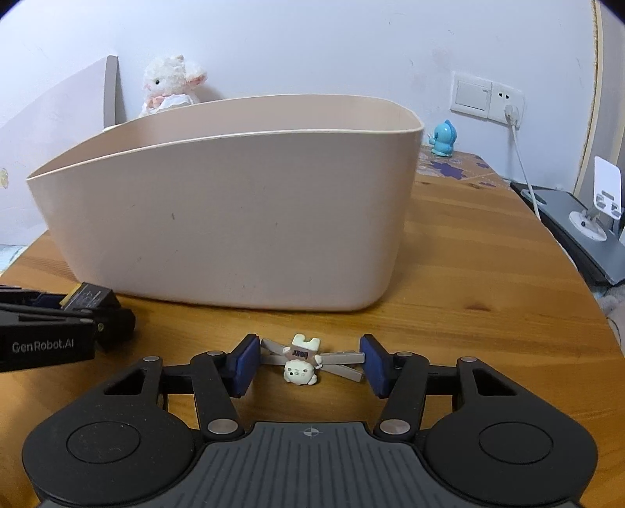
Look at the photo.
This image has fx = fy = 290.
Operator: Give the 3D distance separating the spot at column 336, row 387 and the spot at column 122, row 242.
(a) 5.9 in
(b) 3.0 in
Robot: (a)
Operator: how far behind the spot at column 469, row 478, depth-wise, is the spot at column 274, row 305?
(a) 2.5 in
(b) 1.7 in
(c) 5.6 in
(d) 3.8 in
Robot: (c)
Operator: From the camera, how far is the spot at column 336, row 387?
(a) 5.9 in
(b) 44.8 in
(c) 22.8 in
(d) 11.6 in
Robot: (a)
Operator: Compare the spot at column 122, row 242 with the spot at column 491, row 293: which one is closer to the camera?
(a) the spot at column 491, row 293
(b) the spot at column 122, row 242
Robot: (b)
Operator: From where this photo was taken, how far away is the spot at column 265, row 265?
(a) 6.1 in
(b) 10.3 in
Robot: (a)
